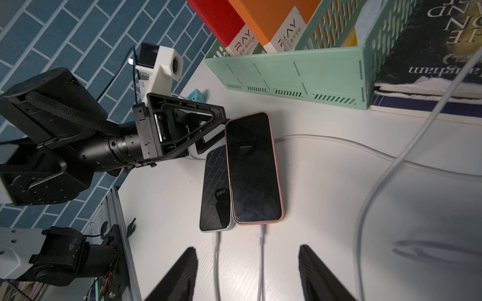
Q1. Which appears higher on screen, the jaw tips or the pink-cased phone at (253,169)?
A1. the pink-cased phone at (253,169)

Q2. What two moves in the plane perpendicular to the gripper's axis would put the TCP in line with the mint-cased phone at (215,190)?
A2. 4.9 centimetres left and 10.0 centimetres down

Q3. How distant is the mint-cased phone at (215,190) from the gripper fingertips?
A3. around 21.1 centimetres

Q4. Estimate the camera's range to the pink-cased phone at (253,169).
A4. around 23.7 centimetres

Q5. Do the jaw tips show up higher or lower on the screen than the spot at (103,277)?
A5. higher

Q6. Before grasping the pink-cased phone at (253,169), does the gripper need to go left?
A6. no

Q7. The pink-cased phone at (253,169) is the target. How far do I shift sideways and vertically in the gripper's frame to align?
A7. 1.4 centimetres right and 3.6 centimetres down

